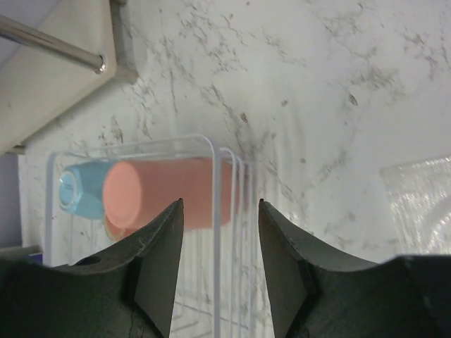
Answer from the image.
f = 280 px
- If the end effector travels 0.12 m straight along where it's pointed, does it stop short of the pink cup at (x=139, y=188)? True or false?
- false
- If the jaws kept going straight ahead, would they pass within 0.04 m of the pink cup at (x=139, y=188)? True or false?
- false
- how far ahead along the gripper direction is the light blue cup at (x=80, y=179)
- roughly 0.124 m
